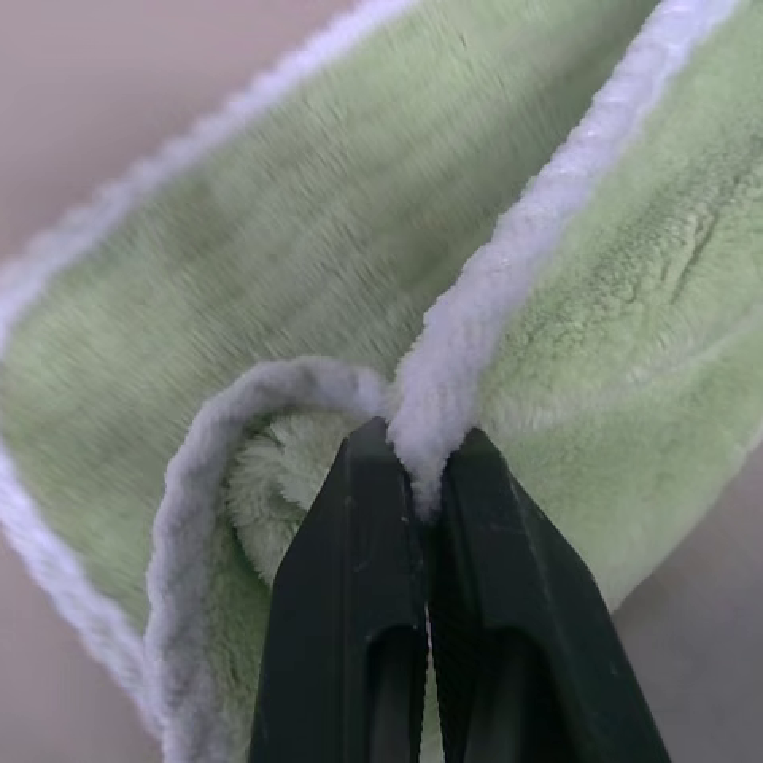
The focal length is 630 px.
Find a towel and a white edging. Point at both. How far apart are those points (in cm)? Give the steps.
Towel: at (609, 277), depth ≈ 10.9 cm
White edging: at (108, 635), depth ≈ 11.6 cm
Offset across the image ≈ 11.2 cm
Depth offset = 11.6 - 10.9 = 0.7 cm
Straight-line distance = sqrt(offset across the image^2 + depth offset^2) = sqrt(11.2^2 + 0.7^2) = 11.2 cm
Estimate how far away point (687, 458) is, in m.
0.115
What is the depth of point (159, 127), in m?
0.156
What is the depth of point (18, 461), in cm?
13.2
